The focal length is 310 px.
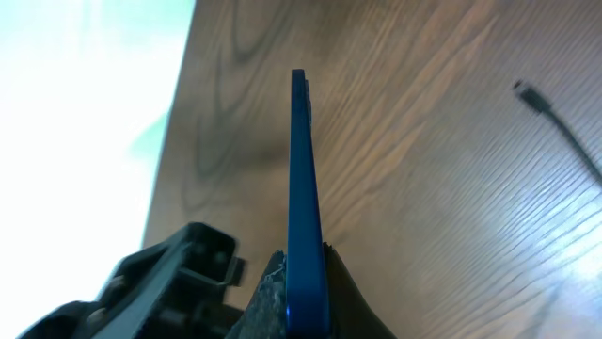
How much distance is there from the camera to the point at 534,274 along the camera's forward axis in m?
0.289

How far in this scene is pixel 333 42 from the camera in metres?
0.336

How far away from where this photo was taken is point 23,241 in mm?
435

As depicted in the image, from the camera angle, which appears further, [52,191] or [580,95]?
[52,191]

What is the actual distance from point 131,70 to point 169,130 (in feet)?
0.422

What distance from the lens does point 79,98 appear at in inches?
14.68

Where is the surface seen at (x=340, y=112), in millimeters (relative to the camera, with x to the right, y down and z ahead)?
(48, -64, 351)

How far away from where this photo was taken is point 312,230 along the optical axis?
0.078 metres

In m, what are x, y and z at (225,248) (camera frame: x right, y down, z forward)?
(-0.060, 0.066, 0.250)

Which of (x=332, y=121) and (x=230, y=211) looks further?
(x=230, y=211)

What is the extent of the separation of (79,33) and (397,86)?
0.348 m

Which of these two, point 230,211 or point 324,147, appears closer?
point 324,147

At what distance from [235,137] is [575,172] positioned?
0.377m

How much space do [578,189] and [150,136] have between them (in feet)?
1.779

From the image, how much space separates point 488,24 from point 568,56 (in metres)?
0.065

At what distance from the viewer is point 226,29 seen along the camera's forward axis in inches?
15.96

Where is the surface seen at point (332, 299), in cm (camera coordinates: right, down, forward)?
(0.8, 2.9, 6.7)

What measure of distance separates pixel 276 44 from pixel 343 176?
0.181 m

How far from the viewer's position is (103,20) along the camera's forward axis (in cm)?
34.2

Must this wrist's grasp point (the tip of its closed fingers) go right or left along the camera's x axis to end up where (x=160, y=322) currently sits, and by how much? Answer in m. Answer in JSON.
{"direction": "left", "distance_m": 0.087}

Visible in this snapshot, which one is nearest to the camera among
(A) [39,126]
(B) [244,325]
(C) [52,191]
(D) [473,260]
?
(B) [244,325]

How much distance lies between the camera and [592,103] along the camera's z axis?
0.241 meters

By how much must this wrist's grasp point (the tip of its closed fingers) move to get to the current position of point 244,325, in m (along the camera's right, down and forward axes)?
(-0.010, -0.004, -0.035)

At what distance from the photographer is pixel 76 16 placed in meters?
0.319

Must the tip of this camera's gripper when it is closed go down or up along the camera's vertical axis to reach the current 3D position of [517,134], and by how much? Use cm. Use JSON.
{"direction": "up", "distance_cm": 6.5}

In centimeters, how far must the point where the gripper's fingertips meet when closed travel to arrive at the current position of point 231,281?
16.5

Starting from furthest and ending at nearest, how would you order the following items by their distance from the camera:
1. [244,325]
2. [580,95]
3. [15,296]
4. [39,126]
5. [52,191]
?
[15,296] > [52,191] > [39,126] > [580,95] > [244,325]
